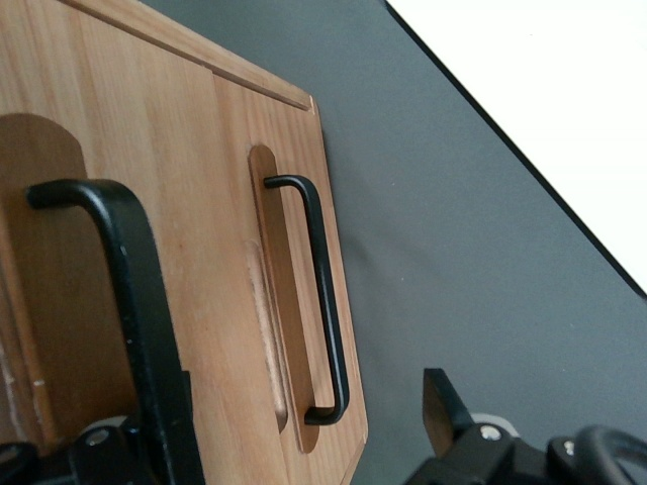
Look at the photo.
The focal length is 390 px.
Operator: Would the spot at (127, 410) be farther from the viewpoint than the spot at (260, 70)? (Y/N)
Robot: N
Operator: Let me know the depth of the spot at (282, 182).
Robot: approximately 0.249 m
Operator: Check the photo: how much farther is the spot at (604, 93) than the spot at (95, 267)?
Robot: approximately 0.160 m
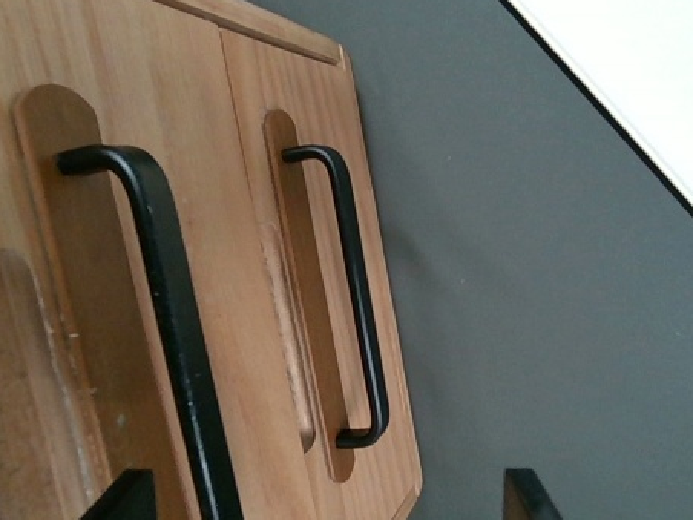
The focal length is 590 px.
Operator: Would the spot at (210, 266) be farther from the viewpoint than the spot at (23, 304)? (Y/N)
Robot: Y
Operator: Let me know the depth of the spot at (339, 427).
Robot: approximately 0.337 m
